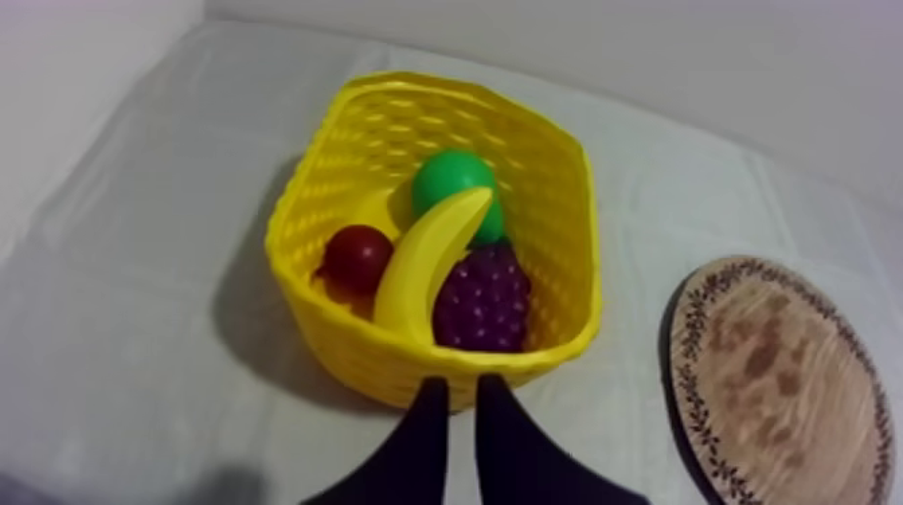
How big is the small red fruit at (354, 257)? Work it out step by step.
Physical size ~ 4.5 cm
Edges: (342, 286), (369, 226)
Size in pixels = sqrt((369 - 342)**2 + (286 - 226)**2) = 66 px
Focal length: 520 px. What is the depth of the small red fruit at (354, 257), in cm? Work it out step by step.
Distance = focal length * physical size / size in pixels = 520 * 4.5 / 66 = 35.5 cm
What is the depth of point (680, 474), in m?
0.332
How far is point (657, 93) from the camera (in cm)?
63.5
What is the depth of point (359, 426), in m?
0.316
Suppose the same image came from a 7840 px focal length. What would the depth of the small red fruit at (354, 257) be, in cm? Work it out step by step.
Distance = focal length * physical size / size in pixels = 7840 * 4.5 / 66 = 534.5 cm
